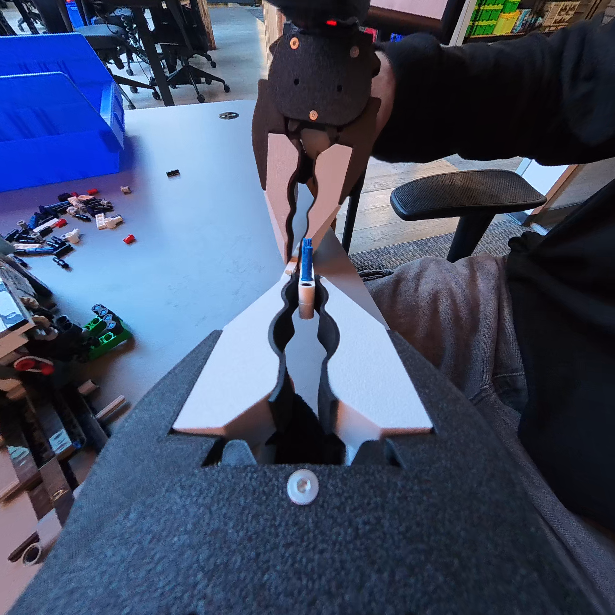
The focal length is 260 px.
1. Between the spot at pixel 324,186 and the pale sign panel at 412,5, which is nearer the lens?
spot at pixel 324,186
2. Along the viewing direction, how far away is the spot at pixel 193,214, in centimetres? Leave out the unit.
29.0
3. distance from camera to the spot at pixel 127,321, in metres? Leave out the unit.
0.206
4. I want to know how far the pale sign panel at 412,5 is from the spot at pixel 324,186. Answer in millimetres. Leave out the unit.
454
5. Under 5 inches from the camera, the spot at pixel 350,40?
Nope.
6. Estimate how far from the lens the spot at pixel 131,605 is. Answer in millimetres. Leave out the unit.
37
